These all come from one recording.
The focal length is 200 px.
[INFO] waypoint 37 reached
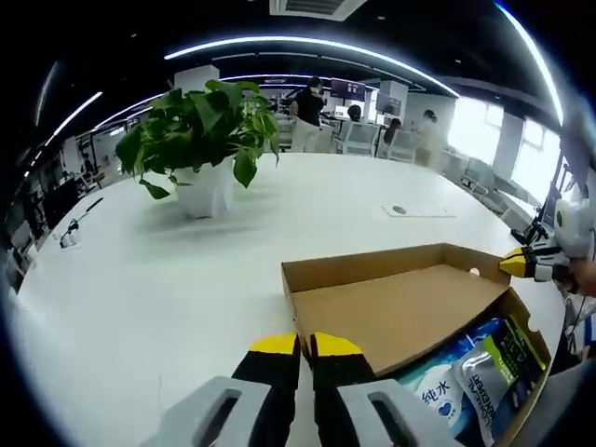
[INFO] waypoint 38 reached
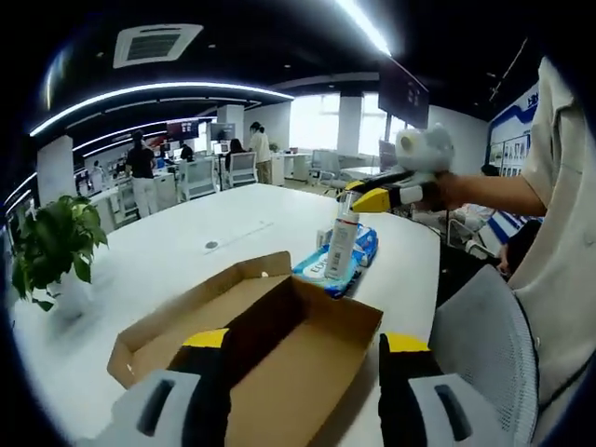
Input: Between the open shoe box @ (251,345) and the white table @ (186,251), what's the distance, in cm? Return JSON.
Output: {"value_cm": 39.4}
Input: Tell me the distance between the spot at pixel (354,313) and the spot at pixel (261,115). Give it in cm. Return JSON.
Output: {"value_cm": 645.6}
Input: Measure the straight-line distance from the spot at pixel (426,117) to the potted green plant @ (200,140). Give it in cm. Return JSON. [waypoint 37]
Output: {"value_cm": 356.7}
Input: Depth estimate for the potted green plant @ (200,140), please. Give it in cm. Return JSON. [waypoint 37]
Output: {"value_cm": 25.5}
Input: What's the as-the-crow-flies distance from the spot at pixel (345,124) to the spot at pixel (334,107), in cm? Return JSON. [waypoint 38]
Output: {"value_cm": 55.5}
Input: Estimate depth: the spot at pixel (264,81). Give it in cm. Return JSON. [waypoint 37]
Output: {"value_cm": 455.9}
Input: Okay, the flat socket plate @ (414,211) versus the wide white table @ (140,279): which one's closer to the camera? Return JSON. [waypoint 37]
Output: {"value": "wide white table"}
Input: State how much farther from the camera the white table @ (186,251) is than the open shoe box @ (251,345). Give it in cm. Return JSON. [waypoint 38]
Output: {"value_cm": 25.4}
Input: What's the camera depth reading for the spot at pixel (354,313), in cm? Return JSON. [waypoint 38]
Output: {"value_cm": 26.3}
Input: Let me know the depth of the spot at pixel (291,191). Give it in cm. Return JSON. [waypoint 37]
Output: {"value_cm": 52.0}
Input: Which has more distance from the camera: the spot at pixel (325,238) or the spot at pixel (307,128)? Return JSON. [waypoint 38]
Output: {"value": "spot at pixel (307,128)"}
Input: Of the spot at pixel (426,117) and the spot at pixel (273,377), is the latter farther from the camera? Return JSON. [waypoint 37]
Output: {"value": false}
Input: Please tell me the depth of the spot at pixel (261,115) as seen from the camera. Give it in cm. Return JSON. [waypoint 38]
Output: {"value_cm": 507.3}
